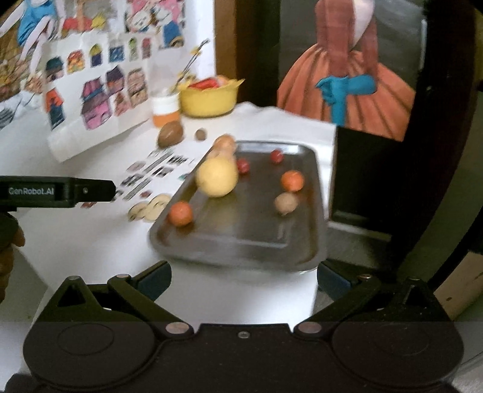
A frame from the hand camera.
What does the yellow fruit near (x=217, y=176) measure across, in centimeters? Approximately 5.9 cm.
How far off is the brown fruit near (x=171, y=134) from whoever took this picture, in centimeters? Approximately 46.1 cm.
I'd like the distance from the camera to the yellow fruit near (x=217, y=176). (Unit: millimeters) Approximately 297 mm.
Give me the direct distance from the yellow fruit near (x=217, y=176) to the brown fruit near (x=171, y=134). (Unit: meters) Approximately 0.238 m.
